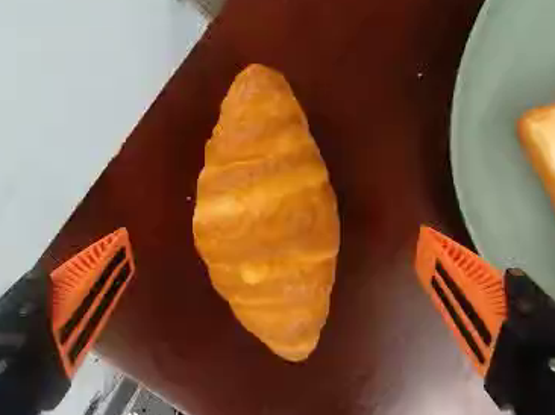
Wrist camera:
<question>In the real world, how wide is the ridged golden croissant? Measure in mm. Digits only.</question>
<answer>66</answer>
<question>I'm curious how long the ridged golden croissant is. Measure in mm. Digits only.</question>
<answer>119</answer>
<question>Find the depth of the ridged golden croissant. Measure in mm. Digits only.</question>
<answer>151</answer>
